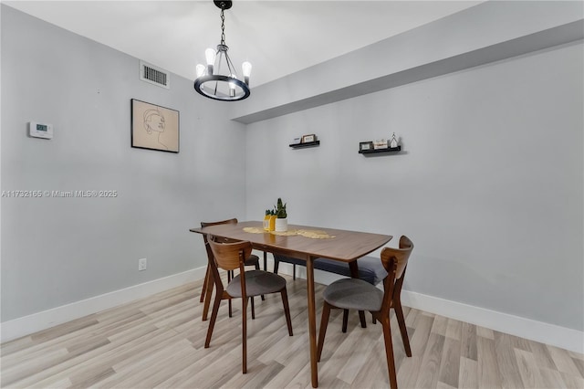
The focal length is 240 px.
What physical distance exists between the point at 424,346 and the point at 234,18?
9.77ft

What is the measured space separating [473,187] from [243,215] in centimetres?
295

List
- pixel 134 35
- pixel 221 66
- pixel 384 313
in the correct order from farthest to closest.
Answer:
pixel 221 66 → pixel 134 35 → pixel 384 313

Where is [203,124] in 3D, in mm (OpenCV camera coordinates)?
(-1192, -945, 3246)

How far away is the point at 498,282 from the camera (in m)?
2.01

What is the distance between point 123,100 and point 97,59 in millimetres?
393

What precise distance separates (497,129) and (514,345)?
1684 millimetres

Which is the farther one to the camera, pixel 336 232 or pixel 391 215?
pixel 391 215

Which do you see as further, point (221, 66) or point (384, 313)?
point (221, 66)

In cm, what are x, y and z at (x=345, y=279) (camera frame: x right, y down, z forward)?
(40, 64, 179)

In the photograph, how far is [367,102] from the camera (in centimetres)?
267

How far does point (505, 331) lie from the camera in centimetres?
194

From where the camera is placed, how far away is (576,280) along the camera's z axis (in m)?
1.75

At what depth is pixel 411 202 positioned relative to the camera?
2.41 metres

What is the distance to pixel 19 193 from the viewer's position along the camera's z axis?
1.91 meters

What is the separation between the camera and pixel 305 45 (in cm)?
240

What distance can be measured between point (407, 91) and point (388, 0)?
0.85 metres

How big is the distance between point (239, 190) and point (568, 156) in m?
3.49

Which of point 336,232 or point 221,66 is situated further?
point 221,66

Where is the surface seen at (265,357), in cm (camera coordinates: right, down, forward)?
(-19, 112, 165)

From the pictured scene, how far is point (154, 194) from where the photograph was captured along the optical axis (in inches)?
108

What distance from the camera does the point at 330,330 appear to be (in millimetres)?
1974

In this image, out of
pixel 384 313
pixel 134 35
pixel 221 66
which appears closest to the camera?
pixel 384 313
